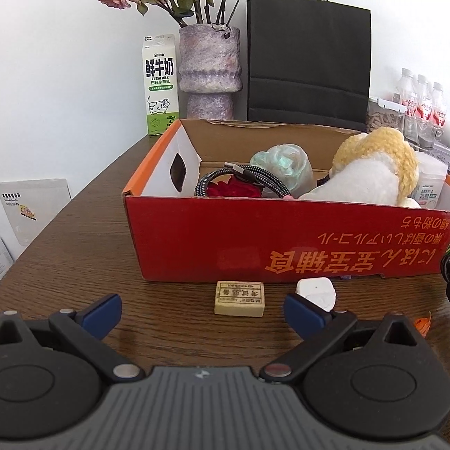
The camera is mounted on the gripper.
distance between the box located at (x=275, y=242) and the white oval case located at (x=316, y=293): 0.04 m.
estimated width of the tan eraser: 0.03 m.
